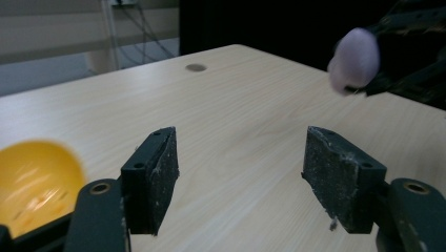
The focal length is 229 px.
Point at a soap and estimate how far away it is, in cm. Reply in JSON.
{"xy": [356, 58], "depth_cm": 19.7}
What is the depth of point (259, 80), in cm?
52.5
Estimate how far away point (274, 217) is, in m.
0.228
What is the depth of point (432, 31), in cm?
20.4
